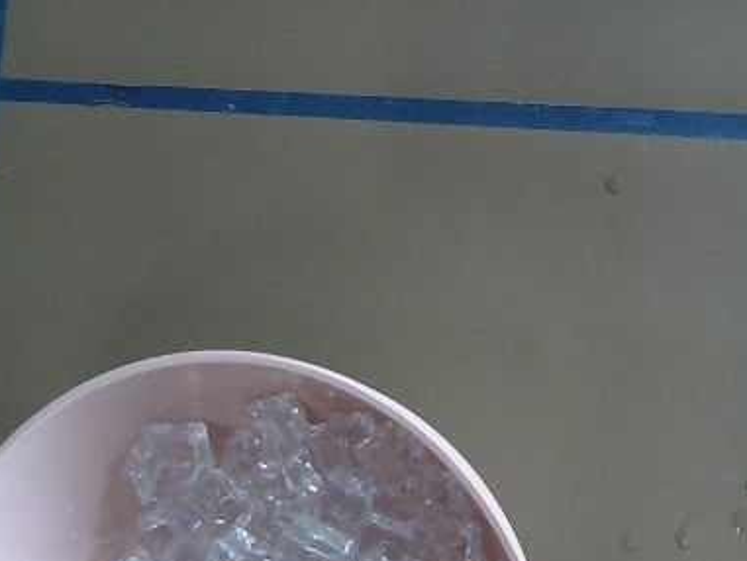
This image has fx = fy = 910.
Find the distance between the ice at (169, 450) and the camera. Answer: About 13.0 inches.
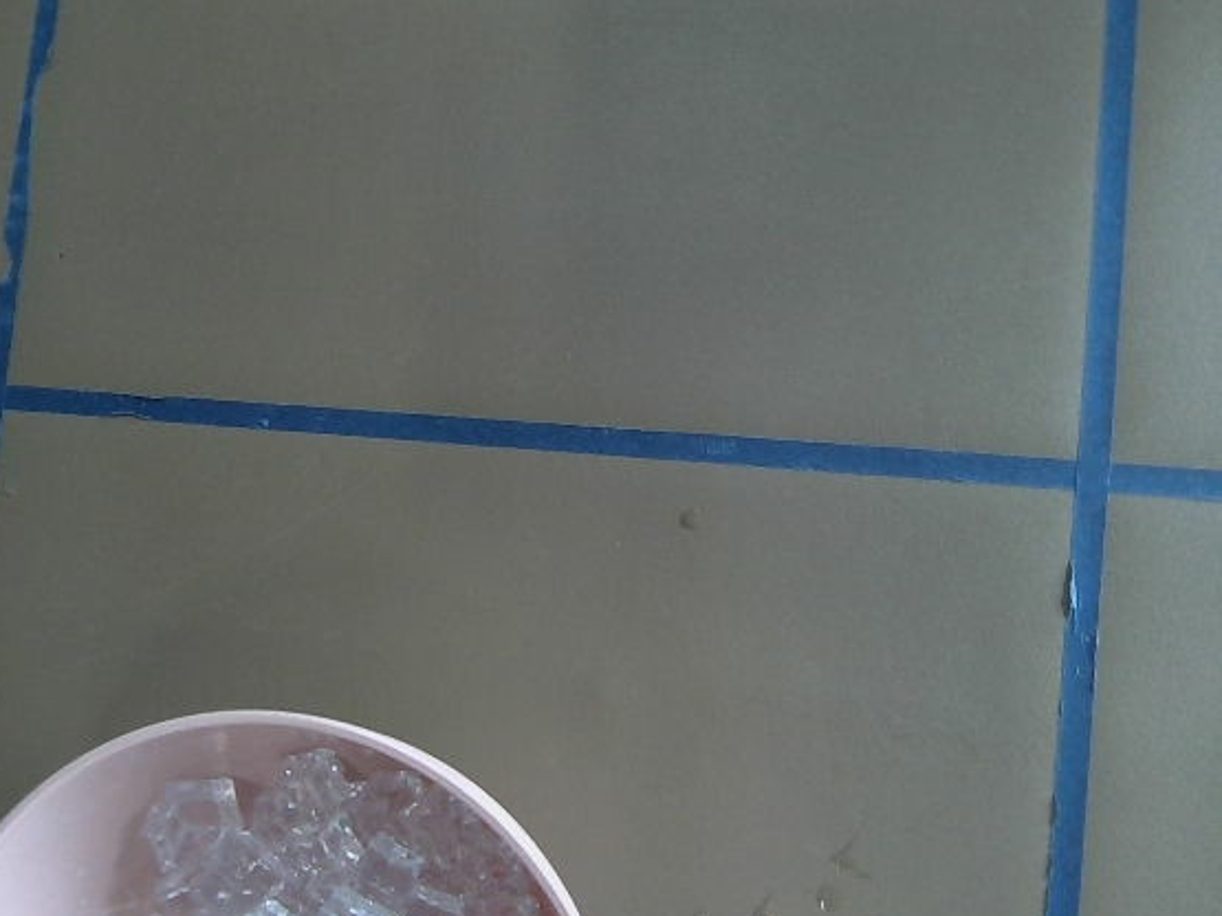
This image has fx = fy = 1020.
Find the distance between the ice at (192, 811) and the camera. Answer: About 13.1 inches.
